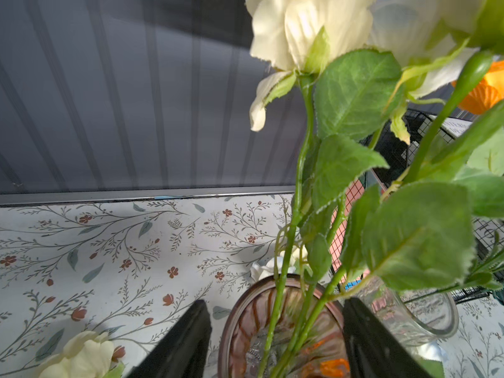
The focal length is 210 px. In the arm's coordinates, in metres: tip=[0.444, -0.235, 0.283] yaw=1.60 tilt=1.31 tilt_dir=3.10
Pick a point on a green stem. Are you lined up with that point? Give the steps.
Green stem: at (305, 80)
Spot straight below the gripper: (248, 348)
Gap right in the image ≈ 0.004 m
Gap up in the image ≈ 0.097 m
Image right, in the arm's axes = (cos(yaw), sin(yaw)) = (cos(1.60), sin(1.60)) = (-0.029, 1.000)
Image up, in the arm's axes = (-sin(yaw), cos(yaw)) = (-1.000, -0.029)
Move = gap right × image right + gap up × image up = 0.004 × (-0.029, 1.000) + 0.097 × (-1.000, -0.029) = (-0.097, 0.001) m
New position = tip + move = (0.444, -0.235) + (-0.097, 0.001) = (0.347, -0.234) m
Distance to move = √((-0.097)² + 0.001²) = 0.097 m
Lined up (within 0.02 m)? 0.097 ≥ 0.02, so no
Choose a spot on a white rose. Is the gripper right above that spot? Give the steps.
White rose: at (84, 358)
Spot straight below the gripper: (248, 348)
Gap right in the image ≈ -0.151 m
Gap up in the image ≈ 0.015 m (as if seen from straight overhead; perspective puts the point's pixel below the landing spot)
Image right, in the arm's axes = (cos(yaw), sin(yaw)) = (cos(1.60), sin(1.60)) = (-0.029, 1.000)
Image up, in the arm's axes = (-sin(yaw), cos(yaw)) = (-1.000, -0.029)
Move = gap right × image right + gap up × image up = -0.151 × (-0.029, 1.000) + 0.015 × (-1.000, -0.029) = (-0.011, -0.151) m
New position = tip + move = (0.444, -0.235) + (-0.011, -0.151) = (0.433, -0.386) m
Distance to move = √((-0.011)² + (-0.151)²) = 0.151 m
Lined up (within 0.02 m)? 0.151 ≥ 0.02, so no
